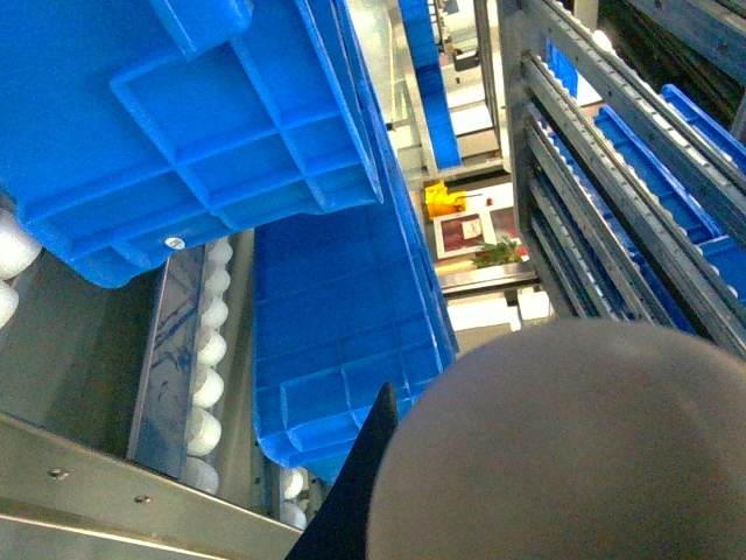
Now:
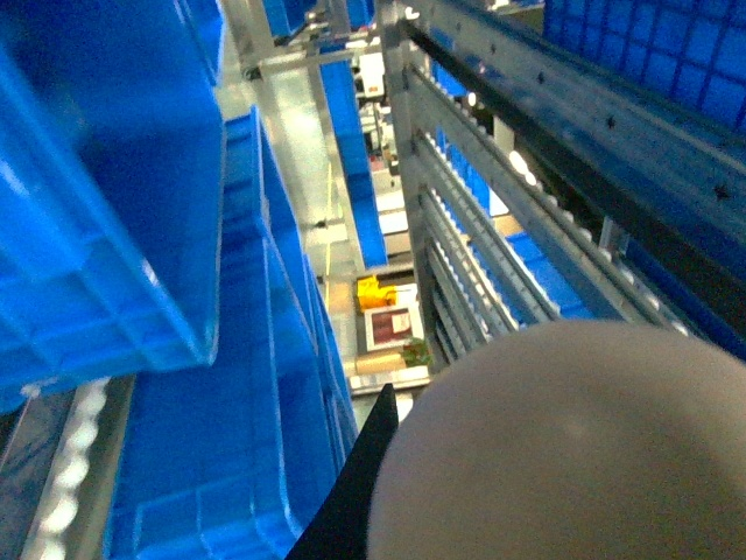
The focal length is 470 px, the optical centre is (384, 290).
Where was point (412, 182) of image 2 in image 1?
[513, 47]
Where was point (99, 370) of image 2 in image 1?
[257, 210]
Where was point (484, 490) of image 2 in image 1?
on the gripper
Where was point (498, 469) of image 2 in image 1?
on the gripper
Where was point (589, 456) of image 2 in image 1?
on the gripper
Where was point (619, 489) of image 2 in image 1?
on the gripper
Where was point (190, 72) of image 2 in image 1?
out of view
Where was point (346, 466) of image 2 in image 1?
on the gripper
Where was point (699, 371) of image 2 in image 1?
on the gripper
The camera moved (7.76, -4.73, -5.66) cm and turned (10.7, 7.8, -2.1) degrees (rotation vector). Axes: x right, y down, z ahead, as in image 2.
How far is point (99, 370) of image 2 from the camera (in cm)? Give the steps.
Match in image 1: (257, 210)
Lens distortion: small
With the camera's turn undone = (257, 210) rotated by (-10.7, -7.8, 2.1) degrees = (189, 291)
Disparity in x = 189 − 99 = 90 px
Pixels from centre = 189 − 384 = -195 px
Depth = (focal length × move right − pixels from centre × move ahead) / disparity = (470 × 7.76 − (-195) × (-5.66)) / 90 = (3647.2 − 1103.7) / 90 = 2543.5 / 90 = 28.3 cm
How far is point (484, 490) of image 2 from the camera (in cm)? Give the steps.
Match in image 1: it moves with the camera, so can't triangulate
Estimated depth ≈ 6.7 cm
